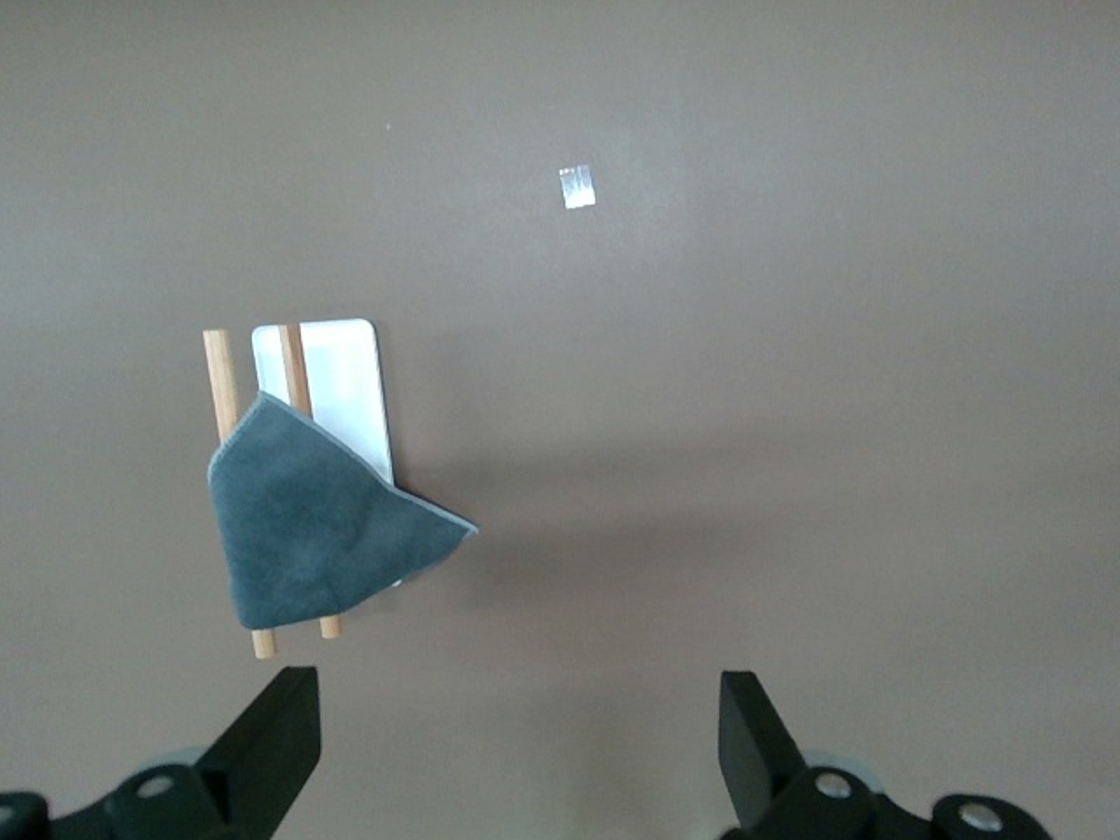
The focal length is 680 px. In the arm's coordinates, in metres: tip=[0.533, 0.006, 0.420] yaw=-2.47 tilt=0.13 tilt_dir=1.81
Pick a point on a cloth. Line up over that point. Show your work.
Cloth: pixel (307, 525)
Going straight down, the gripper lands at: (581, 394)
Error right in the picture ≈ -0.201 m
Error up in the picture ≈ -0.076 m
Picture right, in the arm's axes = (cos(yaw), sin(yaw)) = (cos(-2.47), sin(-2.47)) = (-0.783, -0.622)
Picture up, in the arm's axes = (-sin(yaw), cos(yaw)) = (0.622, -0.783)
Move = error right · picture right + error up · picture up = -0.201 · (-0.783, -0.622) + (-0.076) · (0.622, -0.783) = (0.110, 0.185) m
Goal = tip + move = (0.533, 0.006) + (0.110, 0.185) = (0.643, 0.191) m
Length of the move = √(0.110² + 0.185²) = 0.215 m
Lined up to begin with (within 0.02 m)? 0.215 ≥ 0.02, so no
